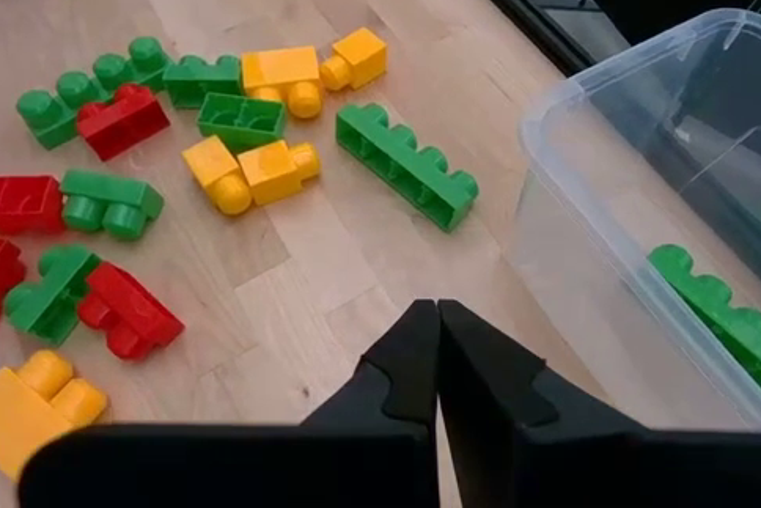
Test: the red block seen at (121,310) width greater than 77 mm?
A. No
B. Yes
A
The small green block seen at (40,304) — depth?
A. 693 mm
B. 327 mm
B
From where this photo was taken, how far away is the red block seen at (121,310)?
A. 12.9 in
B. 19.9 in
A
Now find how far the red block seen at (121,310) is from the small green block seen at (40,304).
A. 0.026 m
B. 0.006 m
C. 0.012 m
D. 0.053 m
D
